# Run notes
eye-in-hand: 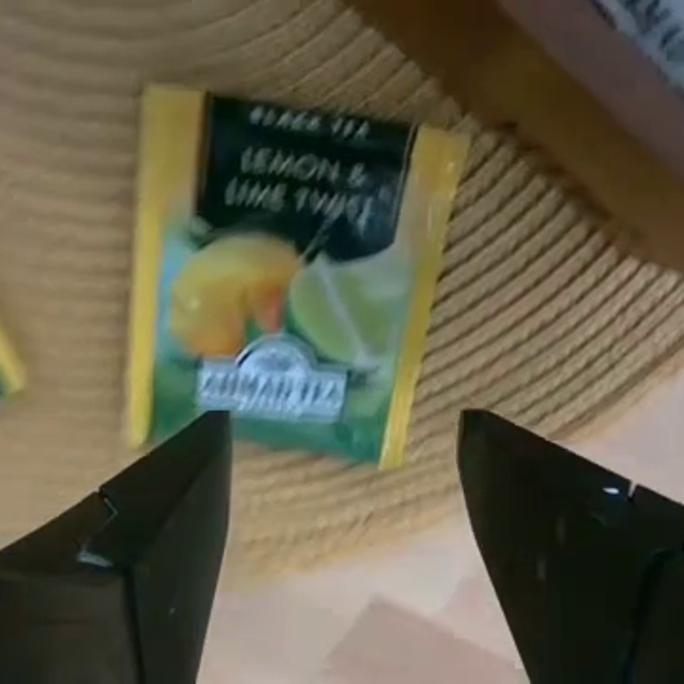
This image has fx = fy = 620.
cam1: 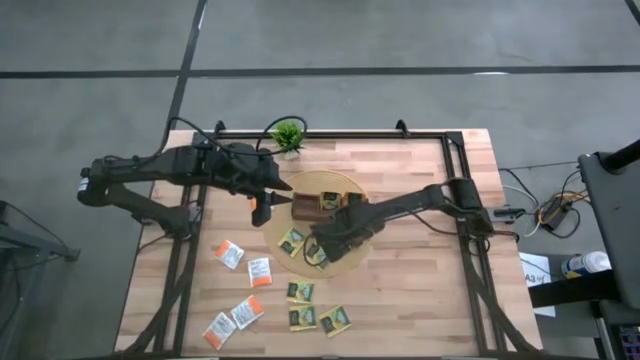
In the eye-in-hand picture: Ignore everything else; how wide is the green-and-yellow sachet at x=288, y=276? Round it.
6 centimeters.
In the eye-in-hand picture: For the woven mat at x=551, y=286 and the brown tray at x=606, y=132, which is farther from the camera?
The woven mat.
